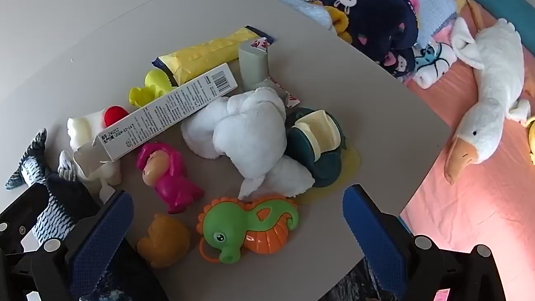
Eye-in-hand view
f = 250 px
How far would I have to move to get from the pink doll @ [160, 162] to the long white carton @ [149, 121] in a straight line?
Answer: 3.7 cm
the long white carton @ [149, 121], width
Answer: 2.7 cm
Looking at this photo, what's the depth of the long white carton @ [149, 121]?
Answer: 20.9 cm
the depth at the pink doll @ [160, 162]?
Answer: 19.8 cm
